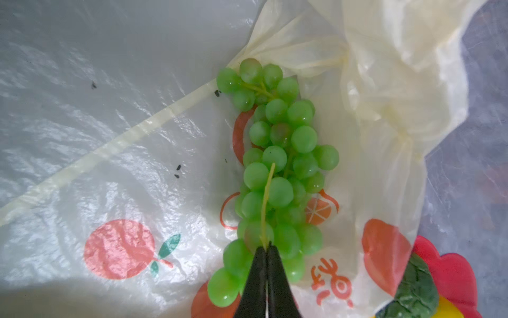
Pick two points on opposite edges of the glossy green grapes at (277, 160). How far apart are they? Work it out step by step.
Actual size: about 1.8 cm
Edge pixels: (265, 148), (284, 167)
Apparent size = sqrt((284 - 265)^2 + (167 - 148)^2) = 27 px
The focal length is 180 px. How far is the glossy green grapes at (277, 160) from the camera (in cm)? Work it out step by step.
Depth = focal length * actual size / apparent size = 180 * 1.8 / 27 = 12.0 cm
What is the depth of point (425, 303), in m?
0.142
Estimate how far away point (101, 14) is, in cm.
13.0
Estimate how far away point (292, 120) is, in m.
0.132
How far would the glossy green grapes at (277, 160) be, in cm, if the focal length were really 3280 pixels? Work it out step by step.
Depth = focal length * actual size / apparent size = 3280 * 1.8 / 27 = 218.7 cm
